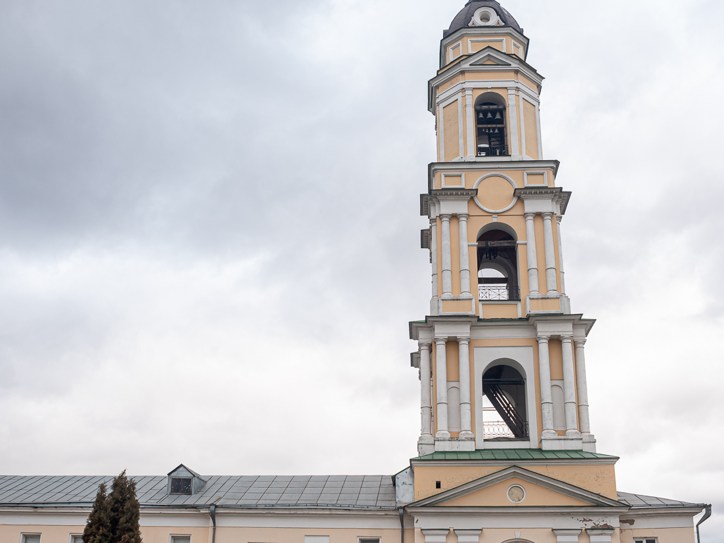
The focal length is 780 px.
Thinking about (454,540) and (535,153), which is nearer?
(454,540)

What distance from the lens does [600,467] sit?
2594cm

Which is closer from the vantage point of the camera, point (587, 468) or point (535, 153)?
point (587, 468)

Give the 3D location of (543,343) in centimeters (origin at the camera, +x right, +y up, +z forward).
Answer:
(659, -263, 2808)

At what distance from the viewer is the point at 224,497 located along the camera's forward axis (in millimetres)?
29066

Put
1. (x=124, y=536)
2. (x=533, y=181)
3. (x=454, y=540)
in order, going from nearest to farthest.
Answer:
(x=124, y=536)
(x=454, y=540)
(x=533, y=181)

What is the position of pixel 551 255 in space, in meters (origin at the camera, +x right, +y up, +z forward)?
(7.19, 0.58, 29.39)

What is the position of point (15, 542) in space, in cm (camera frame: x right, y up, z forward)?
(-1264, -988, 2822)

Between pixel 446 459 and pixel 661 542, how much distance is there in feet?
25.0

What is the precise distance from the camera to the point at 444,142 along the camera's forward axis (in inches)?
1261

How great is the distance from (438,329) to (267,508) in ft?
29.0

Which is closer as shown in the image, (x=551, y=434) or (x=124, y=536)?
(x=124, y=536)

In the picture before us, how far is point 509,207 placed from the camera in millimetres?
30212

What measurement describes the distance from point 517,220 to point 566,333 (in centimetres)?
490

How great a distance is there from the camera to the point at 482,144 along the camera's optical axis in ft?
107

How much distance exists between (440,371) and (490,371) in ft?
9.94

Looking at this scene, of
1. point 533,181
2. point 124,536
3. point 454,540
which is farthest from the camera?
point 533,181

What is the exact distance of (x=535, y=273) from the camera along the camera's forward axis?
95.9 ft

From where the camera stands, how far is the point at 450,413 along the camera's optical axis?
27.8m

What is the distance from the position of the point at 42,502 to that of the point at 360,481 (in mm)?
12062

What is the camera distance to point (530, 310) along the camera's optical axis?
28663 millimetres

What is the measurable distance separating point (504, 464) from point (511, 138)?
13.0 m

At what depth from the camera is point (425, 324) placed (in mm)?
28740
